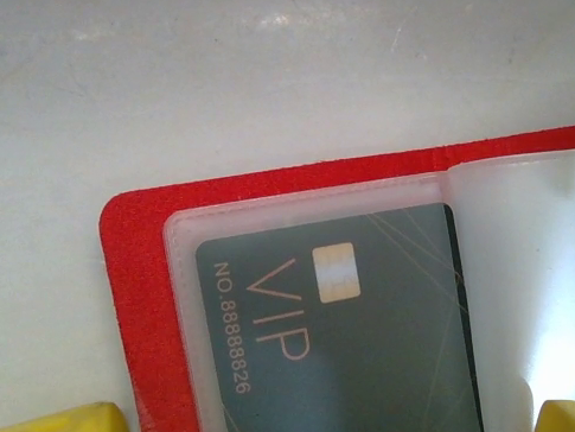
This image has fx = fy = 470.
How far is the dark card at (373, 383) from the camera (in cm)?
9.8
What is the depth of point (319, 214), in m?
0.094
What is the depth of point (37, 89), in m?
0.093
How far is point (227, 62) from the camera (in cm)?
10.0
